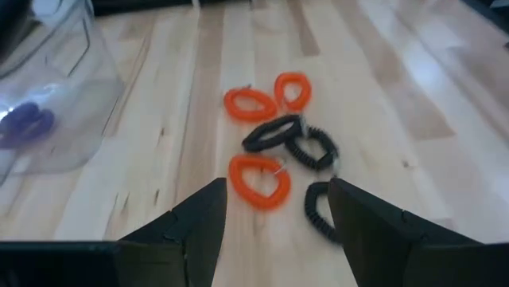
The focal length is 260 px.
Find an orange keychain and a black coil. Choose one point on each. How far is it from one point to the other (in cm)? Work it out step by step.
Orange keychain: at (242, 162), depth ≈ 23.6 cm
Black coil: at (316, 190), depth ≈ 20.9 cm
Gap in the image plane ≈ 6.5 cm
Depth gap = 23.6 − 20.9 = 2.7 cm
Distance = √(gap in the image plane² + depth gap²) = √(6.5² + 2.7²) = 7.0 cm
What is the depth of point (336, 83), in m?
0.30
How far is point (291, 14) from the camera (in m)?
0.43
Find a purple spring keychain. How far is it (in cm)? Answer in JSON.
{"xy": [27, 123], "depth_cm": 29.3}
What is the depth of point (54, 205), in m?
0.23
